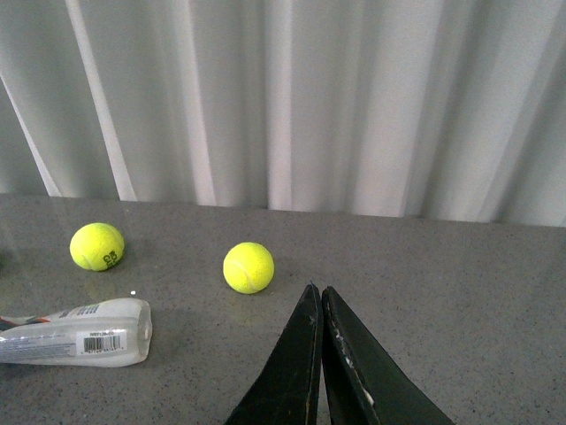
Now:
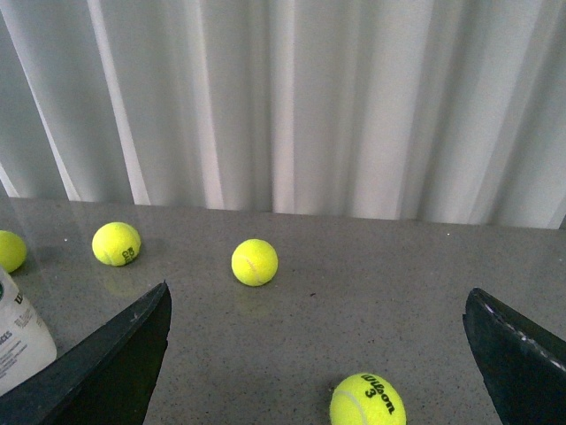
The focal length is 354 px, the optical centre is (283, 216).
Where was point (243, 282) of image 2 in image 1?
[236, 289]
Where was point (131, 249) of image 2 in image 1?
[113, 252]
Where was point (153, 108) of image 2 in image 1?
[137, 97]
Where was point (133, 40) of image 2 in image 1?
[113, 20]
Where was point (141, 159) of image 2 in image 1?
[125, 153]
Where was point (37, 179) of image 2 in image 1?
[14, 173]
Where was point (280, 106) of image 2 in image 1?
[276, 95]
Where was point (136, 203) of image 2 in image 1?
[122, 199]
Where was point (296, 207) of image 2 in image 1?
[294, 204]
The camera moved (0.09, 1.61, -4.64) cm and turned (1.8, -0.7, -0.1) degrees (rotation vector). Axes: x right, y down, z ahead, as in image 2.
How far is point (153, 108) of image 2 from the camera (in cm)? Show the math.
Same point in image 1: (137, 97)
Lens distortion: small
Without the rotation = (137, 97) rotated by (-1.8, 0.7, 0.1) degrees = (144, 110)
Shift in x = 144 - 153 = -9 px, too small to triangulate
Depth: about 63.6 cm
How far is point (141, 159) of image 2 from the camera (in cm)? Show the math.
Same point in image 1: (125, 153)
Lens distortion: small
Without the rotation = (125, 153) rotated by (-1.8, 0.7, 0.1) degrees = (131, 164)
Shift in x = 131 - 141 = -10 px
Pixels from centre = 131 - 283 = -152 px
Depth = (focal length * move right - pixels from centre * move ahead) / shift = (354 * 0.09 - (-152) * (-4.64)) / (-10) = (31.86 - 705.28) / (-10) = -673.42 / (-10) = 67.3 cm
